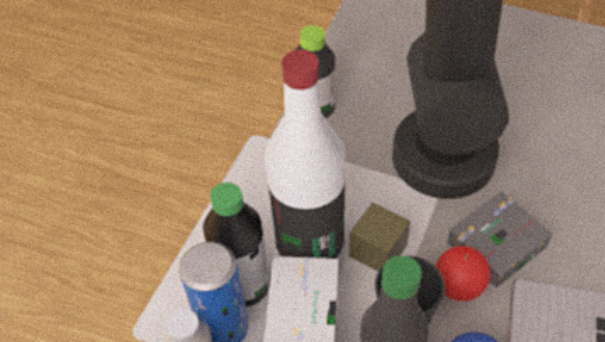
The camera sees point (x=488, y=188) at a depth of 916 millimetres.
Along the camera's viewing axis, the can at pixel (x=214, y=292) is 697 millimetres out.
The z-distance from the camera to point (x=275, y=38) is 2406 millimetres.
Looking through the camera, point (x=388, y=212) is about 837 millimetres away.
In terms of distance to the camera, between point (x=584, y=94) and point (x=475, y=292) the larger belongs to point (x=584, y=94).
